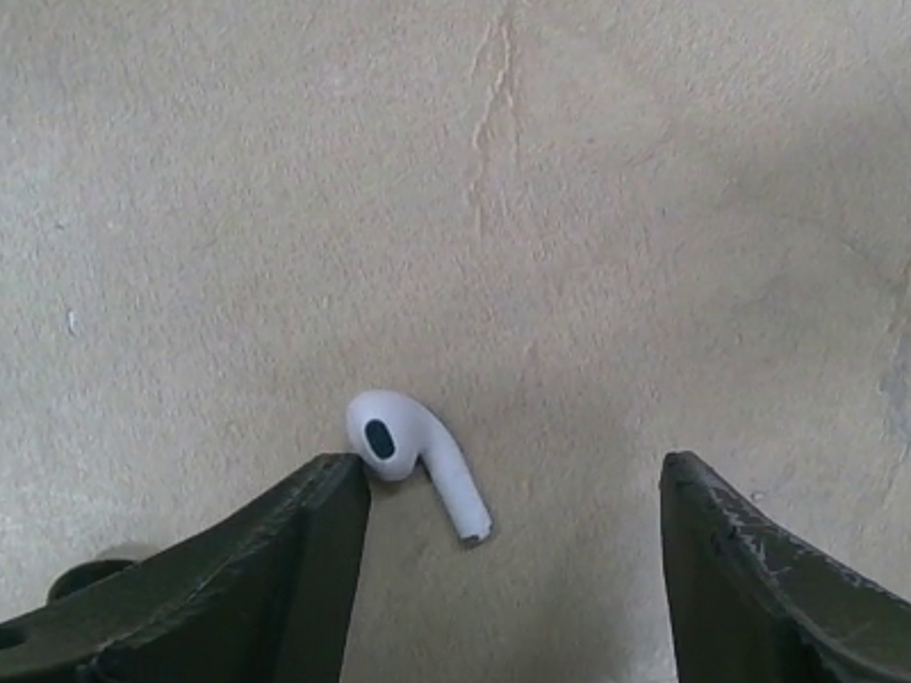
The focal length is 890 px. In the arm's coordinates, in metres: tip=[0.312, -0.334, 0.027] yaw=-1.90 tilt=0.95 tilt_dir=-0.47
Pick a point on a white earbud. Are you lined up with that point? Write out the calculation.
White earbud: at (392, 429)
Spot straight below the gripper: (495, 469)
Gap right in the picture ≈ -0.018 m
Gap up in the picture ≈ 0.007 m
Picture right, in the arm's axes = (cos(yaw), sin(yaw)) = (cos(-1.90), sin(-1.90)) = (-0.323, -0.946)
Picture up, in the arm's axes = (-sin(yaw), cos(yaw)) = (0.946, -0.323)
Move = gap right × picture right + gap up × picture up = -0.018 × (-0.323, -0.946) + 0.007 × (0.946, -0.323) = (0.012, 0.015) m
Goal = tip + move = (0.312, -0.334) + (0.012, 0.015) = (0.324, -0.319) m
Distance to move = √(0.012² + 0.015²) = 0.019 m
Lined up (within 0.02 m)? 0.019 < 0.02, so yes
